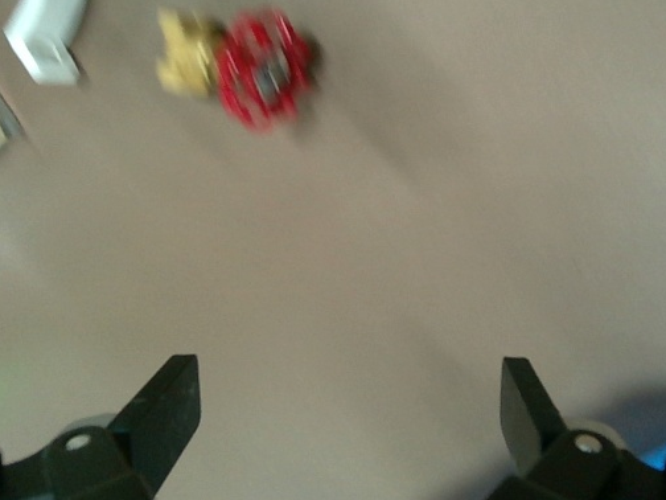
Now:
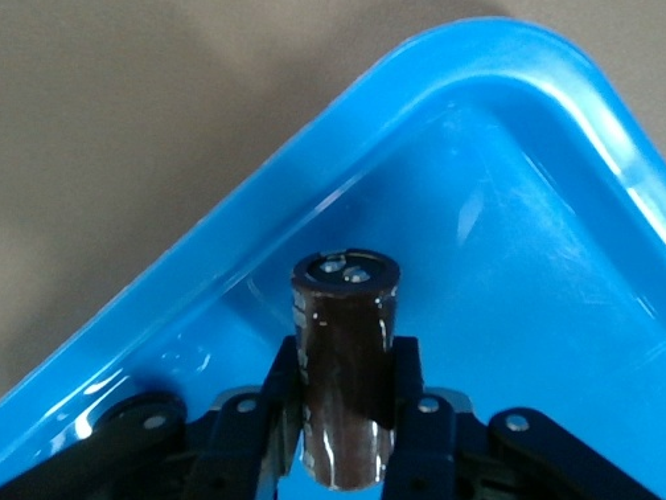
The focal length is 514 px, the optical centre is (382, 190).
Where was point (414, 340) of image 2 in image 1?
on the gripper
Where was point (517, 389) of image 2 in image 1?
out of view
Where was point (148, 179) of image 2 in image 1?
[501, 459]
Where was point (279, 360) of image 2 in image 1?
on the gripper
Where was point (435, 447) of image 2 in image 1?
on the gripper
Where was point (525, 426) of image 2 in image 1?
on the gripper
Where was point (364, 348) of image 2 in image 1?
out of view
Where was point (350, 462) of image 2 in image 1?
out of view
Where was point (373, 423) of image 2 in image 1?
out of view
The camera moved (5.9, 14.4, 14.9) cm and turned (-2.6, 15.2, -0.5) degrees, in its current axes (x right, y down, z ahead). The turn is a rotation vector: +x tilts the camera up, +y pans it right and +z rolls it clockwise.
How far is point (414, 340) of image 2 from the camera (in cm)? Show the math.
Same point in image 1: it moves with the camera, so can't triangulate
Depth by eye: about 15.8 cm
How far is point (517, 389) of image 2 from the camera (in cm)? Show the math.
Same point in image 1: out of view, so can't triangulate
Depth by eye: about 17.6 cm
